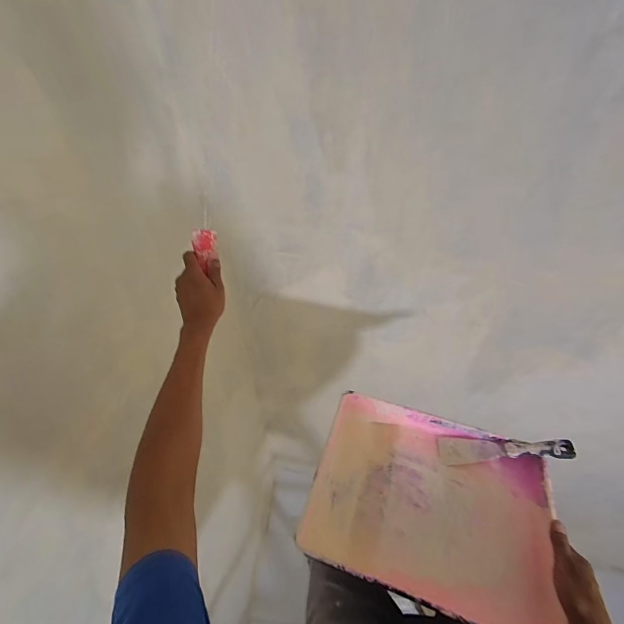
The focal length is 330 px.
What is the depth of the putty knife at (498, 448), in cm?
56.8
